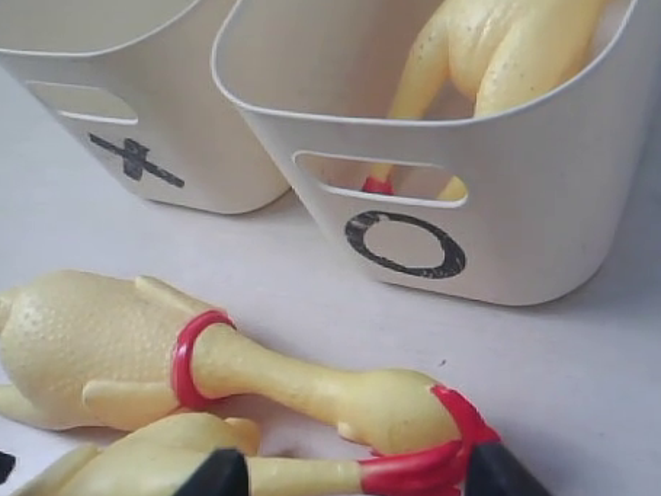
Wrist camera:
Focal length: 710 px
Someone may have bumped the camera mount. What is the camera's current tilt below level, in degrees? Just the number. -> 47
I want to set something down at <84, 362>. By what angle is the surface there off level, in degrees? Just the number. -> 35
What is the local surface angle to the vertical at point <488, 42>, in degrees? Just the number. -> 43
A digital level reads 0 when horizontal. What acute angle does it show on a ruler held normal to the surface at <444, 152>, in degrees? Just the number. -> 4
